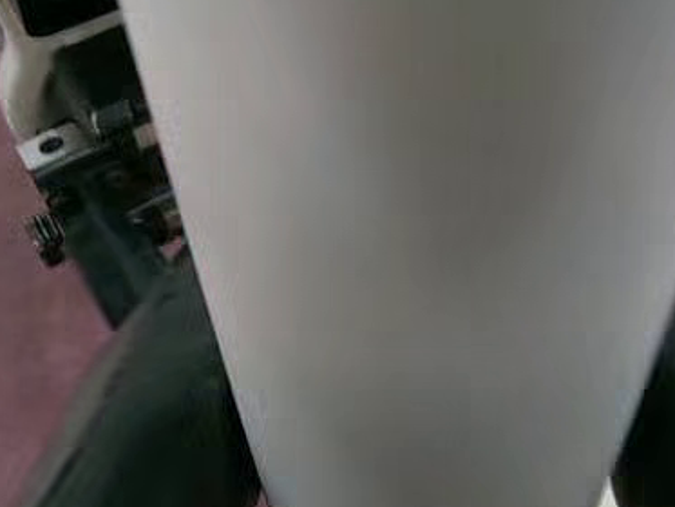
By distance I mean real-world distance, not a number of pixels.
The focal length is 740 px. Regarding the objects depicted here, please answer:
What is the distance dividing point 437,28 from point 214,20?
0.016 metres

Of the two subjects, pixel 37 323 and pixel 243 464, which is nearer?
pixel 243 464

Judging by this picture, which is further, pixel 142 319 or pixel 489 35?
pixel 142 319

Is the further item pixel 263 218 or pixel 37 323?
pixel 37 323

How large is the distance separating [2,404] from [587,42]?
0.770 feet

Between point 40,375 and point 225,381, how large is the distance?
20.1cm

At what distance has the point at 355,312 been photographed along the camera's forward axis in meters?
0.064

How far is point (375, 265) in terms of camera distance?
0.061 metres

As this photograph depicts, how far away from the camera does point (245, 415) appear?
0.068 meters

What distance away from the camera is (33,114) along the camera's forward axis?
6.62 inches

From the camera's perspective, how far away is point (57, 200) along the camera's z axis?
0.160 meters

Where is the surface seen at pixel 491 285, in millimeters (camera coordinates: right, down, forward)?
(13, 2, 61)

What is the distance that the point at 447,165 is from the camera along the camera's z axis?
0.178 ft

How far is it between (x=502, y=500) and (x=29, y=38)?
0.128 meters

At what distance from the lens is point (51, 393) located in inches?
9.50

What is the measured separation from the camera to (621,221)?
0.195 feet

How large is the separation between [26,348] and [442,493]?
21.9 cm

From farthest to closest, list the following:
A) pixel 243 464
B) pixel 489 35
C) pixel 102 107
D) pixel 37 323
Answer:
pixel 37 323
pixel 102 107
pixel 243 464
pixel 489 35

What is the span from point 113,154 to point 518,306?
121mm

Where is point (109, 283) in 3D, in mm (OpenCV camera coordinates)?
(-48, 6, 155)

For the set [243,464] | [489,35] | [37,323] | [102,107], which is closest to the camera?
[489,35]

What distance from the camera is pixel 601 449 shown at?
69mm

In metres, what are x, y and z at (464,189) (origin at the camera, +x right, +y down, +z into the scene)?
(0.010, -0.005, 0.055)
